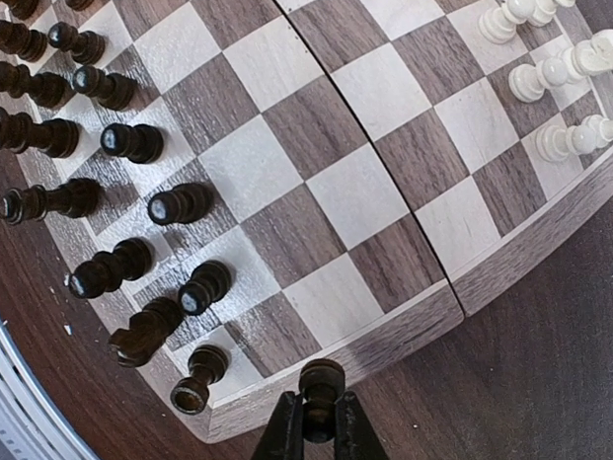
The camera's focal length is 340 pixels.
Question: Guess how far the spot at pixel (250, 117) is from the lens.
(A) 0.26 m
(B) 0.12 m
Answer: (B) 0.12 m

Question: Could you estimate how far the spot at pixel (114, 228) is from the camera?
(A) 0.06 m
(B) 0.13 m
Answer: (B) 0.13 m

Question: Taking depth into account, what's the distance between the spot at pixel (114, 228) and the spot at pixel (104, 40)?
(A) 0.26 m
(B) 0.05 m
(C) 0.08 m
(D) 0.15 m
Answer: (C) 0.08 m

